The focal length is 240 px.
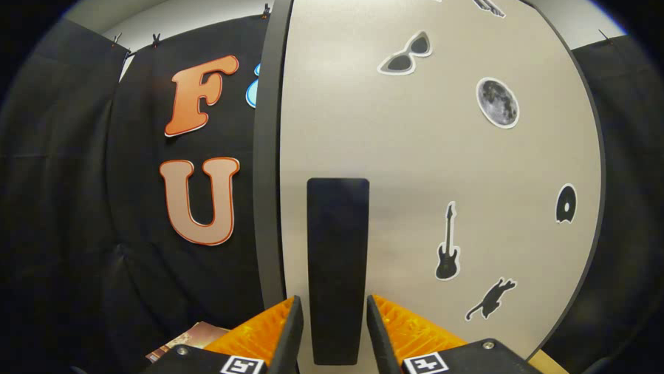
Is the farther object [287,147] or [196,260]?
[196,260]

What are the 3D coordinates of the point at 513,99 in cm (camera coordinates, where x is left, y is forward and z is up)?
(-14.2, 13.9, 8.2)

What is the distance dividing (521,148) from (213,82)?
78.2 centimetres

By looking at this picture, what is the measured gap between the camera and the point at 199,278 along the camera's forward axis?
62.8 cm

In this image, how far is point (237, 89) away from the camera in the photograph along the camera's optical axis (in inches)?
24.33

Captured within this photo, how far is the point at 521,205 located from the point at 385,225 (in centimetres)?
11.0

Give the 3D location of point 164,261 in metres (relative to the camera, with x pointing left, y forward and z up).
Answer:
(0.568, 0.638, -0.278)

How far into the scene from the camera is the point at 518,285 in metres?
0.14

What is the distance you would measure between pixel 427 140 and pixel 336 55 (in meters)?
0.09

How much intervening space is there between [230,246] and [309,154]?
58.1 cm

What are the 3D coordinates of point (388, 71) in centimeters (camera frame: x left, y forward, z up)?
(-3.7, 14.2, 8.9)

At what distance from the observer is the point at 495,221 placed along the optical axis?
0.14 m

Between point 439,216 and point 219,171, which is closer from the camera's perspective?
point 439,216

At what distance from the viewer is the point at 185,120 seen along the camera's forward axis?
0.62 m

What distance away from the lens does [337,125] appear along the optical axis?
145mm

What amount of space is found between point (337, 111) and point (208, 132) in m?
0.60

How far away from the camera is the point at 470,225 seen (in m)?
0.14

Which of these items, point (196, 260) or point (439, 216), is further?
point (196, 260)

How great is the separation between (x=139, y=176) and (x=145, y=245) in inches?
10.55

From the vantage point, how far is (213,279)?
0.62 metres

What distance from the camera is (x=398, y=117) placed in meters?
0.14
